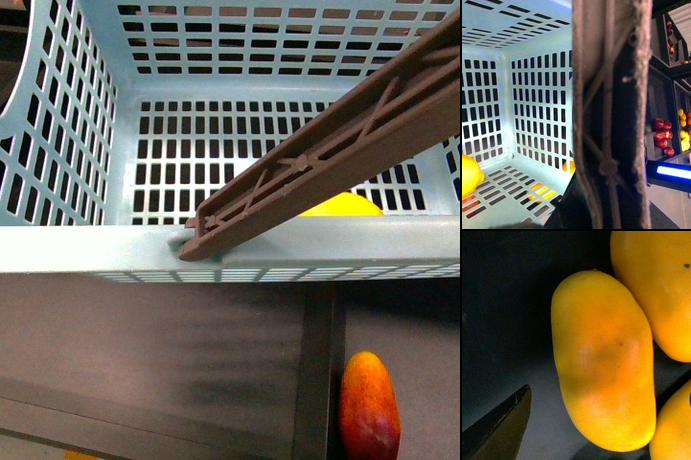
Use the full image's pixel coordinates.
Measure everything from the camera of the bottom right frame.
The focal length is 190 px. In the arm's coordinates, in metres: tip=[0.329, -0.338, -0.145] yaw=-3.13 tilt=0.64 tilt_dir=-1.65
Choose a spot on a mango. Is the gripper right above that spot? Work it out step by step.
Mango: pixel (604, 362)
Going straight down, the gripper lands at: (609, 392)
Gap right in the picture ≈ -0.003 m
Gap up in the picture ≈ 0.015 m
Picture right, in the arm's axes = (cos(yaw), sin(yaw)) = (cos(-3.13), sin(-3.13)) = (-1.000, -0.012)
Picture up, in the arm's axes = (-sin(yaw), cos(yaw)) = (0.012, -1.000)
Move = gap right * picture right + gap up * picture up = -0.003 * (-1.000, -0.012) + 0.015 * (0.012, -1.000) = (0.003, -0.015) m
Goal = tip + move = (0.329, -0.338) + (0.003, -0.015) = (0.332, -0.353) m
Distance to move = sqrt(0.003^2 + (-0.015)^2) = 0.015 m
Lined up (within 0.02 m)? 0.015 < 0.02, so yes
